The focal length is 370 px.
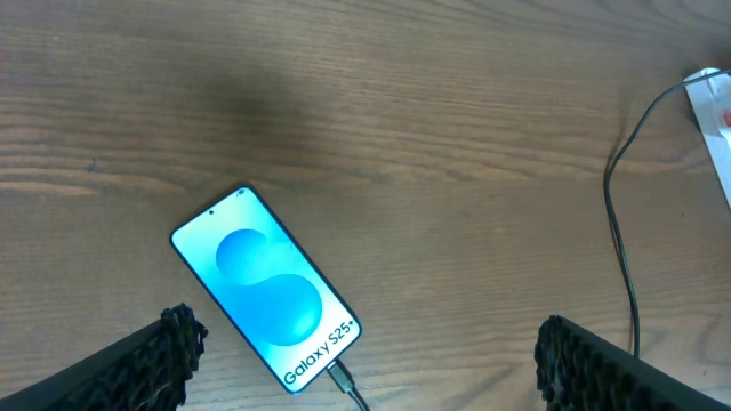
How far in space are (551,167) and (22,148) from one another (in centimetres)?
48.5

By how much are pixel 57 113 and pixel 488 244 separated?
386 millimetres

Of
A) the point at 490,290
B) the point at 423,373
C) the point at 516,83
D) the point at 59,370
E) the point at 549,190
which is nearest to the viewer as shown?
the point at 59,370

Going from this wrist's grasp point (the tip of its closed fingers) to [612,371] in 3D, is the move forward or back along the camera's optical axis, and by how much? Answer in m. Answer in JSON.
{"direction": "back", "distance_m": 0.024}

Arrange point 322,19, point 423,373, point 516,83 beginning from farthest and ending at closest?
1. point 516,83
2. point 322,19
3. point 423,373

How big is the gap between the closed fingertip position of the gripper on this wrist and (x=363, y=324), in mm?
228

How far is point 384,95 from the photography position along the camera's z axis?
377 millimetres

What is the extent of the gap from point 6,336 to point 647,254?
590 mm

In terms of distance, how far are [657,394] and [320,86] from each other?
0.345m

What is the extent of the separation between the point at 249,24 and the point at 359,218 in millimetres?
215

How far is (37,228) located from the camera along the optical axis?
26.4 cm

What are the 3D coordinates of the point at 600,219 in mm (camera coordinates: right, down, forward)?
(261, 16, 416)

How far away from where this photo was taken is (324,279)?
0.304 metres

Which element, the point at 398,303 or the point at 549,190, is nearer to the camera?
the point at 398,303

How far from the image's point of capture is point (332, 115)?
354 mm

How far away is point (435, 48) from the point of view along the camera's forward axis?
41.2cm

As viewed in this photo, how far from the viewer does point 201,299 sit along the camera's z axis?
0.283 meters

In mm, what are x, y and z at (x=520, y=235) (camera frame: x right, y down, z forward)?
(155, 31, 380)

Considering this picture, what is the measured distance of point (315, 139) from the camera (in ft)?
1.126

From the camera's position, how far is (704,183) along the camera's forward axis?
19.02 inches

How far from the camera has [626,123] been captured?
1.542ft

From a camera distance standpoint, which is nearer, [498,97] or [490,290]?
[490,290]

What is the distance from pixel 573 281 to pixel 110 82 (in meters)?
0.471

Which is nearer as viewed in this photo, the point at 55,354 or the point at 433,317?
the point at 55,354

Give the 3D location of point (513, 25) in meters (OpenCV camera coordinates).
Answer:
(0.179, -0.223, 0.457)

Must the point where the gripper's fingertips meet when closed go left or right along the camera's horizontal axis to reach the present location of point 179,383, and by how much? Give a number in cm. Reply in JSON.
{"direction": "left", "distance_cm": 4.8}

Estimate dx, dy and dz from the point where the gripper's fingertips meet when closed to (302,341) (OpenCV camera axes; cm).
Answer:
(-5.1, 7.2, 19.3)
